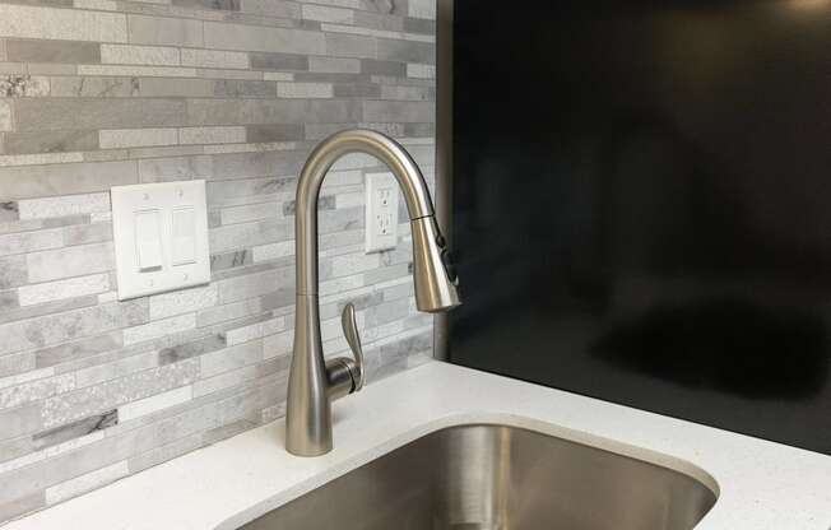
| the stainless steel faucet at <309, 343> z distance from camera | 1.46m |
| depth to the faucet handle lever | 1.50m |
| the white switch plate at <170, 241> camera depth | 1.41m |
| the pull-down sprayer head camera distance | 1.36m |
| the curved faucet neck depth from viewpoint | 1.42m |
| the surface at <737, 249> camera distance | 1.54m |
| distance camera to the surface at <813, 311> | 1.50m |
